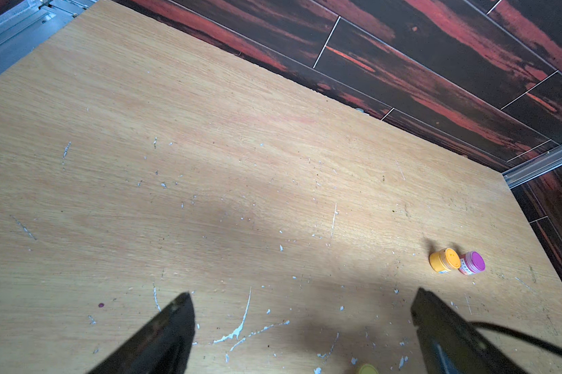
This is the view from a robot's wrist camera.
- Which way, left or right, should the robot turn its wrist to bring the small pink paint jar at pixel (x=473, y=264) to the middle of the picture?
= right
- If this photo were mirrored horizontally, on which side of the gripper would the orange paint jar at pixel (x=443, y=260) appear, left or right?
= left
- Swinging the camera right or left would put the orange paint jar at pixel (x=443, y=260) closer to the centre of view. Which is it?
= right
